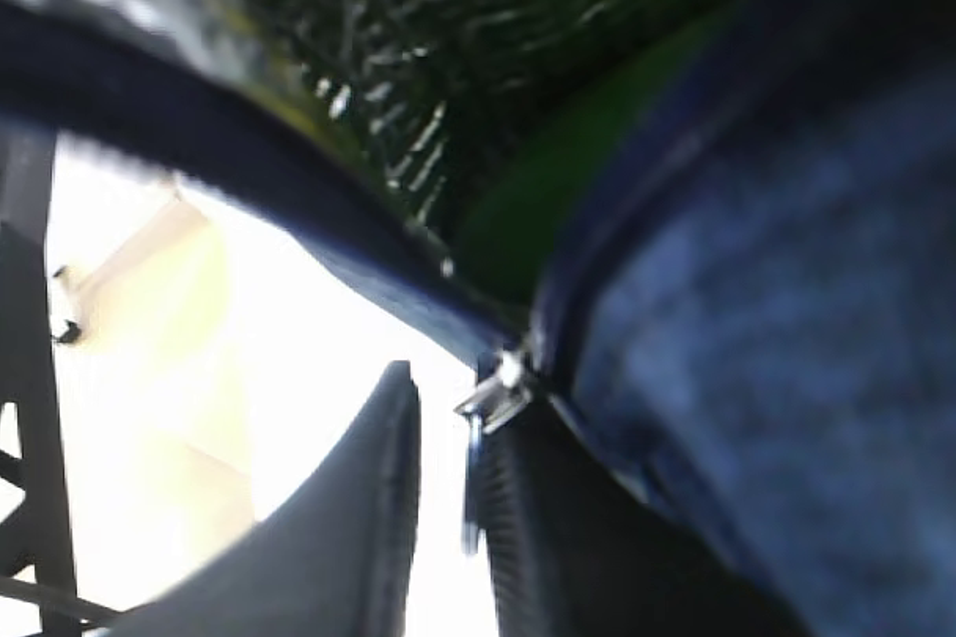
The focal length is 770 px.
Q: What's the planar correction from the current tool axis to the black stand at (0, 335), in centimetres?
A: Move the gripper 19.8 centimetres to the left and 10.6 centimetres down.
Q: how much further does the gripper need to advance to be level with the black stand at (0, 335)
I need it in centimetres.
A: 20.8 centimetres in the pointing direction.
